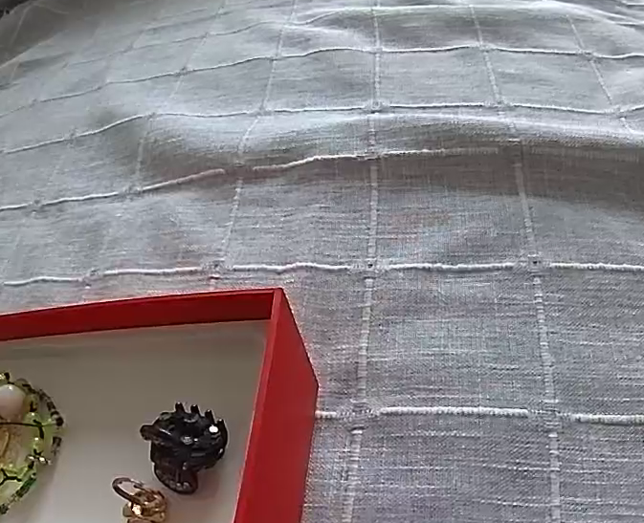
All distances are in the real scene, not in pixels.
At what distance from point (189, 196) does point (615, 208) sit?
22.0cm

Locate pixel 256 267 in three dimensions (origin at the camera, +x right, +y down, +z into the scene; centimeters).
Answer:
(-3.0, 0.3, 27.1)

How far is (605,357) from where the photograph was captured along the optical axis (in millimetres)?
212

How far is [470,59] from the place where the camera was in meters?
0.372

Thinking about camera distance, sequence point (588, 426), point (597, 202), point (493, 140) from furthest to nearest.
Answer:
point (493, 140), point (597, 202), point (588, 426)

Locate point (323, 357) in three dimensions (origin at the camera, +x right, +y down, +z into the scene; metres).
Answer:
(0.001, 0.038, 0.233)

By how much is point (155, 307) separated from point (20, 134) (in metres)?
0.328

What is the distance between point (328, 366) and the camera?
0.229 m

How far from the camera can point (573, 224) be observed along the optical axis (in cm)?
25.8

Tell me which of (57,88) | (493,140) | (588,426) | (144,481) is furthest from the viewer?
(57,88)

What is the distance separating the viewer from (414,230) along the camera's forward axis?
0.272 metres

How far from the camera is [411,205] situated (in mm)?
283

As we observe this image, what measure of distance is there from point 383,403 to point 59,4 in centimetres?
67.4

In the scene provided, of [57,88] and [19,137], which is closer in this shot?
[19,137]

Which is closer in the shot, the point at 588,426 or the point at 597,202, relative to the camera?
the point at 588,426

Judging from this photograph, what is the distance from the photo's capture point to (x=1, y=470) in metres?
0.172

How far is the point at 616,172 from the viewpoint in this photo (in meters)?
0.271

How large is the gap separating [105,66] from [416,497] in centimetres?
44.4

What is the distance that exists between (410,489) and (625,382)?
3.74 inches

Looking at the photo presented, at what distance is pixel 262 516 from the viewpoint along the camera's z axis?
14.7 cm

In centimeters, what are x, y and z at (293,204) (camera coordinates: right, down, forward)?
(-1.3, -2.9, 29.7)

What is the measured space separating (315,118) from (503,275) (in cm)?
15.4

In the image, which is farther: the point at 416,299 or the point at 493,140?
the point at 493,140
